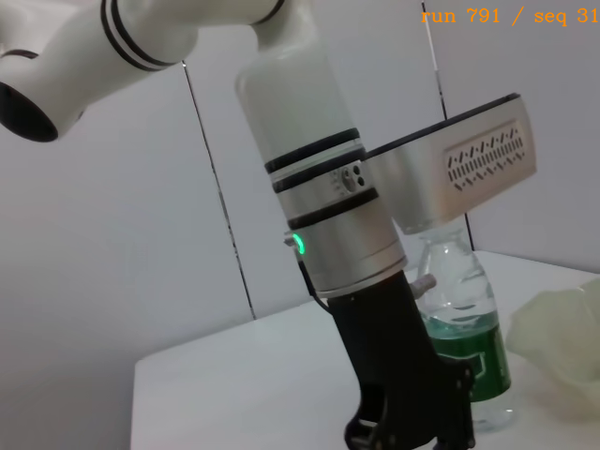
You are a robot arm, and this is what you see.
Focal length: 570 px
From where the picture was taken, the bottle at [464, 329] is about 435 millimeters away.
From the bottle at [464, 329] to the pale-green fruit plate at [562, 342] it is 142 millimeters.
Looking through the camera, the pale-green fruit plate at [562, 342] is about 518 millimeters away.
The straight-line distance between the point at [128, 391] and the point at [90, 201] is 295 millimeters.
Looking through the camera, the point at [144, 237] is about 861 millimeters away.
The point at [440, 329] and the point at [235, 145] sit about 533 millimeters from each other.
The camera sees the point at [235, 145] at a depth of 883 millimeters.
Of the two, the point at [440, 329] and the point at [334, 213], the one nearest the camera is the point at [334, 213].
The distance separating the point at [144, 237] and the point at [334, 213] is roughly 610 millimeters.
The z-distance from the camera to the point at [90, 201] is 837 millimeters.
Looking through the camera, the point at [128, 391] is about 873 millimeters away.
